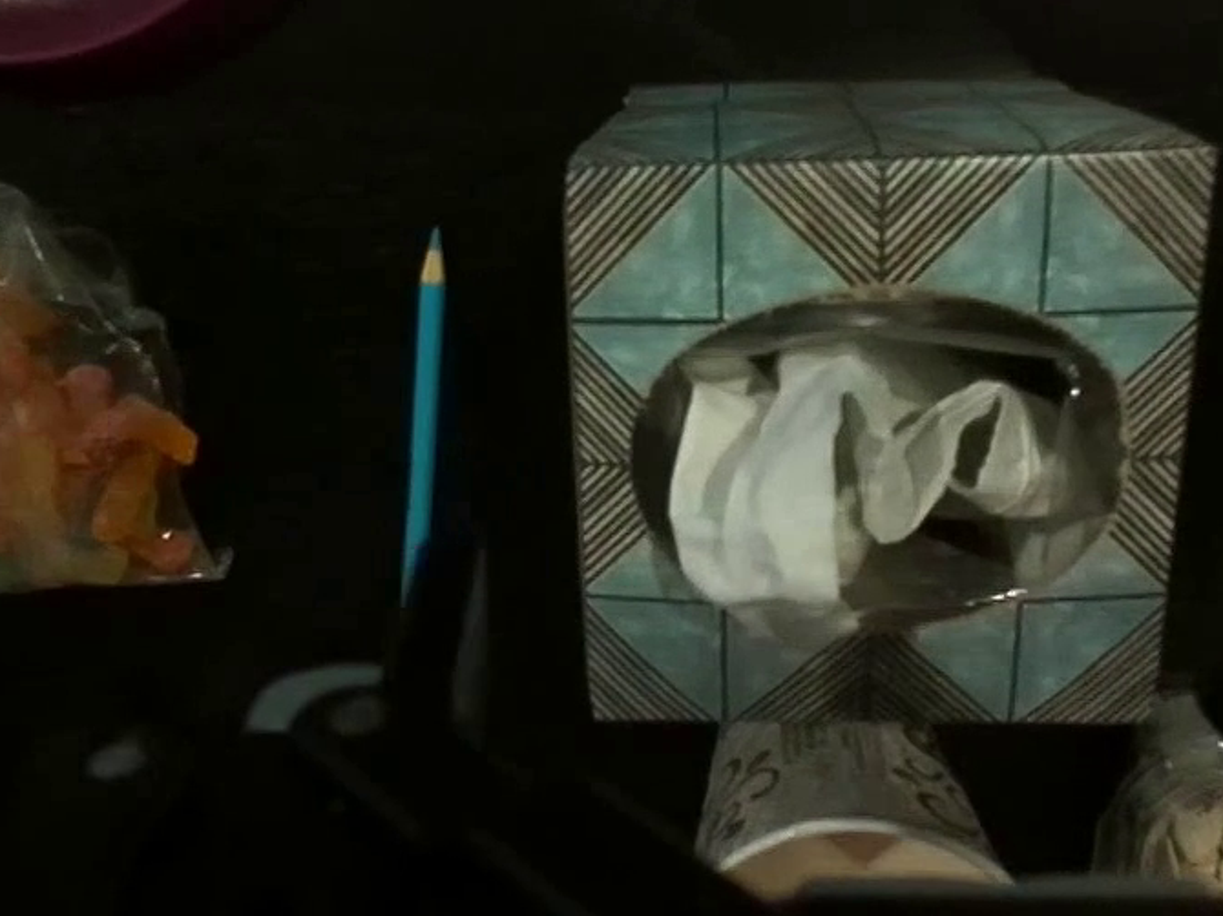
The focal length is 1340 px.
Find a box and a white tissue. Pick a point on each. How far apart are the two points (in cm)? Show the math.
Box: pixel (773, 194), depth ≈ 23.0 cm
White tissue: pixel (815, 462), depth ≈ 21.6 cm
Offset in the image plane ≈ 4.6 cm
Depth offset = 23.0 - 21.6 = 1.4 cm
Straight-line distance = sqrt(offset in the image plane^2 + depth offset^2) = sqrt(4.6^2 + 1.4^2) = 4.8 cm
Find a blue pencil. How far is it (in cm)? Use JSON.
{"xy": [433, 261], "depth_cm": 37.2}
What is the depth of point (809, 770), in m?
0.326
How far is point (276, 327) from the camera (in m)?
0.385
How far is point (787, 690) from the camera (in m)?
0.266
